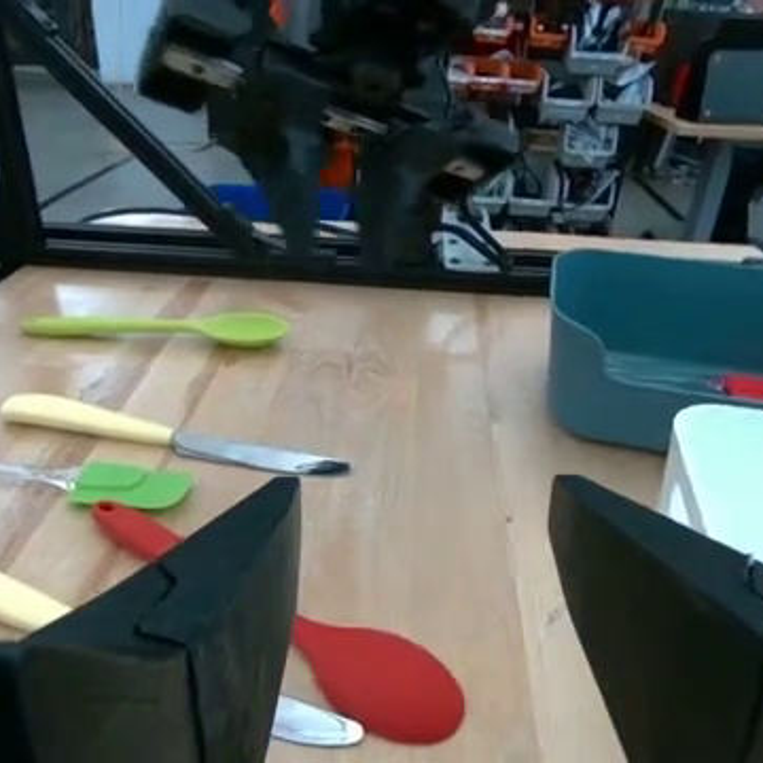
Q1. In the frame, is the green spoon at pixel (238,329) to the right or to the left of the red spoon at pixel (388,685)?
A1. left

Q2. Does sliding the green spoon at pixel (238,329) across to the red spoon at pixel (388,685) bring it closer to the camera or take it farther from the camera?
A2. closer

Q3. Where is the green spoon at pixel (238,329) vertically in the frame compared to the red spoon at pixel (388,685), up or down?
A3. up

